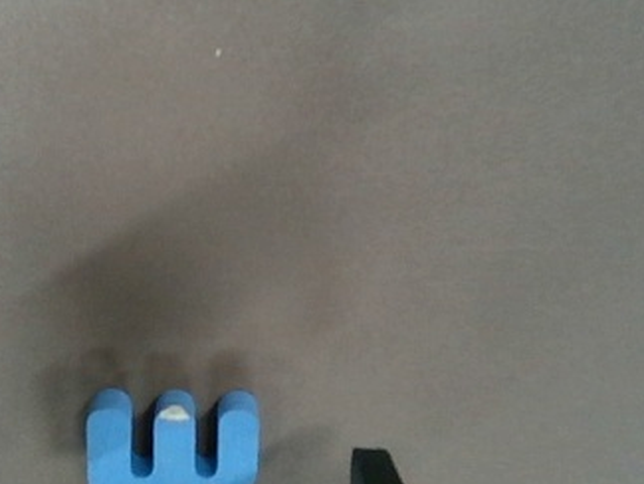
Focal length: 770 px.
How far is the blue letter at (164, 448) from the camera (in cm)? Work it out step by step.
True span ~ 3.7 cm
Edges: (86, 448), (260, 448)
Span in the image = 260 - 86 = 174 px
Depth = focal length * true span / span in the image = 770 * 3.7 / 174 = 16.4 cm
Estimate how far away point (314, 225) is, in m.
0.157
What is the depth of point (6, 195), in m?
0.153
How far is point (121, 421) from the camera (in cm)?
16.0
